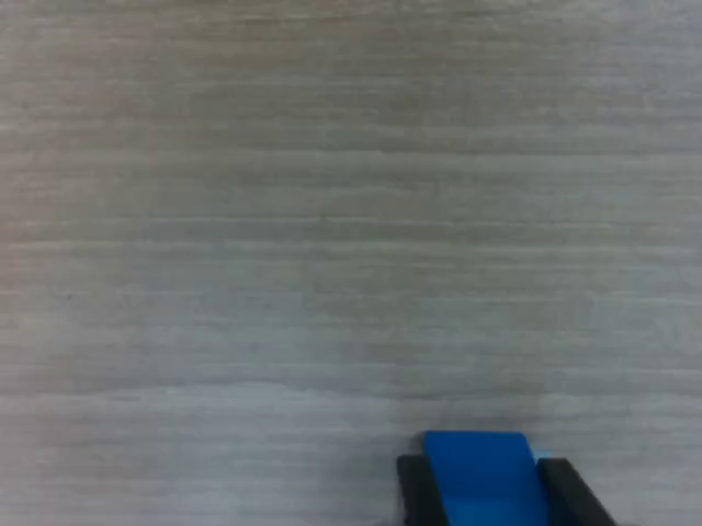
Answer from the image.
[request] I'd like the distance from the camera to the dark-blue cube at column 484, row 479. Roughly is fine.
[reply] ~15 cm
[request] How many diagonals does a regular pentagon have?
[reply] Five
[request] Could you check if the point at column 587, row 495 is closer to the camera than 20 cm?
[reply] yes
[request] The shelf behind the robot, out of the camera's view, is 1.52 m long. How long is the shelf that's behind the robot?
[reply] 1.52 m
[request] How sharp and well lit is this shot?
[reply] Slightly blurry, with soft, fairly even light
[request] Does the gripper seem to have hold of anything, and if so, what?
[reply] A blue block-like object appears to be between its fingers.
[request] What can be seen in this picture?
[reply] Blue block-like object, black gripper fingers, wood-grain surface
